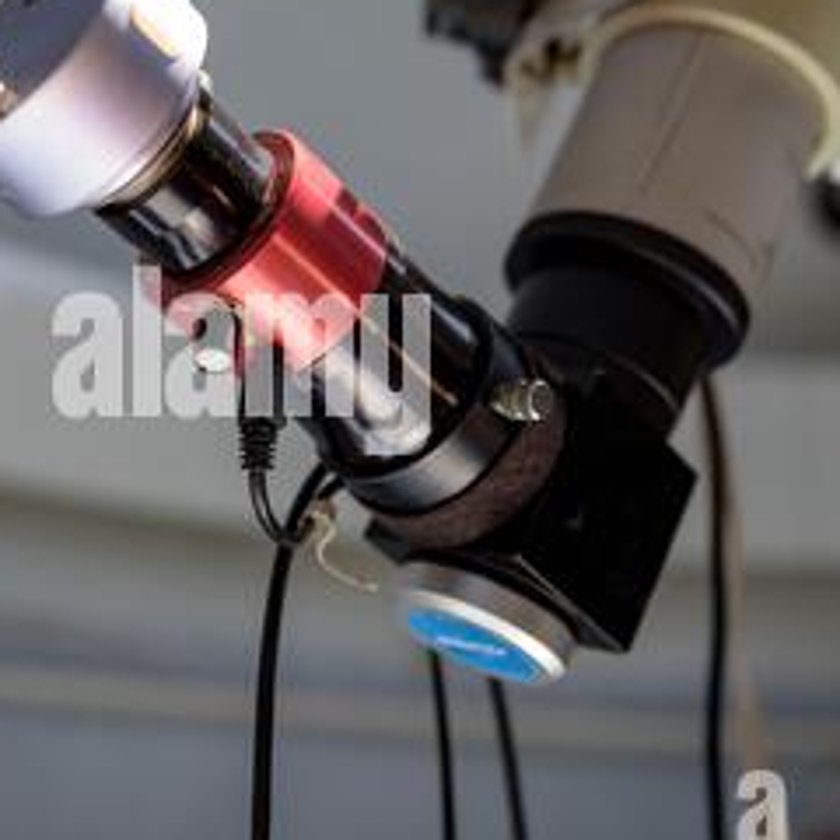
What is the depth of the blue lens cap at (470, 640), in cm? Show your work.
Opposite edges: (409, 620), (547, 675)
Real span ~ 5.0 cm
Apparent span = sqrt((547 - 409)**2 + (675 - 620)**2) = 149 px
Focal length ~ 1260 px
Distance = focal length * real span / apparent span = 1260 * 5.0 / 149 = 42.3 cm
